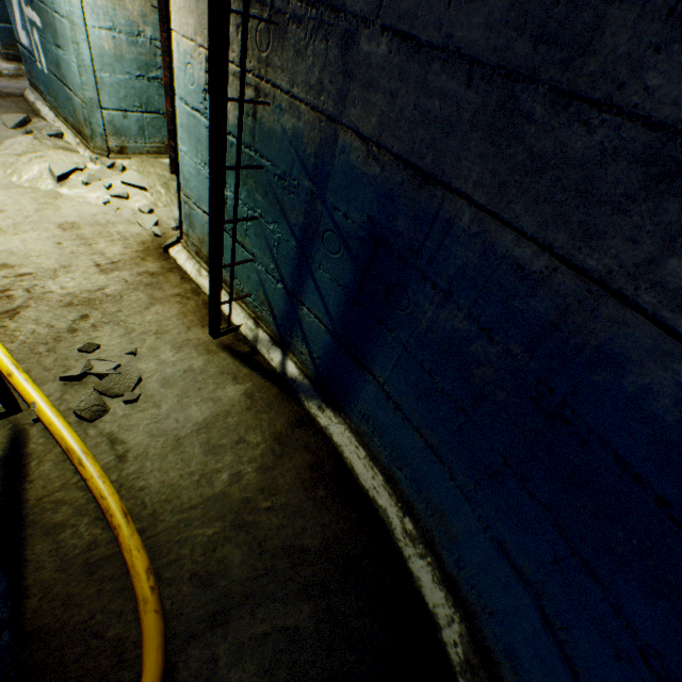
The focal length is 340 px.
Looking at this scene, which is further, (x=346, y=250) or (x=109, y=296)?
(x=109, y=296)

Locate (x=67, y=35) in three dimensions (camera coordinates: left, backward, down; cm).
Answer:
(253, -316, -283)

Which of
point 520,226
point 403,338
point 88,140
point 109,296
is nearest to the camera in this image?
point 520,226

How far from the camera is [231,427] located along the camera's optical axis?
6.79 ft

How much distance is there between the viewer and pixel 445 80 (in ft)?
3.62

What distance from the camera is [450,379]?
55.6 inches

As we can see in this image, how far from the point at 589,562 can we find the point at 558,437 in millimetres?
385

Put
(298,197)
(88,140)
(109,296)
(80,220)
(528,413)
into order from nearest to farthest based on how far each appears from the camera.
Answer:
(528,413), (298,197), (109,296), (80,220), (88,140)

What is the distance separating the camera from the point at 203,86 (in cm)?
203

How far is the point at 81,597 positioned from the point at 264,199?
2.06 m

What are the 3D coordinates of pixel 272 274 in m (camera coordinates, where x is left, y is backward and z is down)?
(0.45, -2.22, -0.43)

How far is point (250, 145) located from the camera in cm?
192

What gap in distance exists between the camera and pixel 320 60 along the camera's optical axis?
1421 mm

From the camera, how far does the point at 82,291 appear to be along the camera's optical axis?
8.29 feet

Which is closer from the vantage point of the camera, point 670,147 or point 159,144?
point 670,147

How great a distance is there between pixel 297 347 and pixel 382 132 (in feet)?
4.53

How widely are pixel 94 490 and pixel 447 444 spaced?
1654mm

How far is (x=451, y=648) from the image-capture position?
5.04 feet

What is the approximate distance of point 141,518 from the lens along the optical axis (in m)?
1.62

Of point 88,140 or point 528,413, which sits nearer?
point 528,413

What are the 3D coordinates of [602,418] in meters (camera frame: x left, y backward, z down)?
(-0.74, -0.97, 0.22)

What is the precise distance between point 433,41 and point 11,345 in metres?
2.69

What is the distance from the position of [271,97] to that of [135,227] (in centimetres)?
226
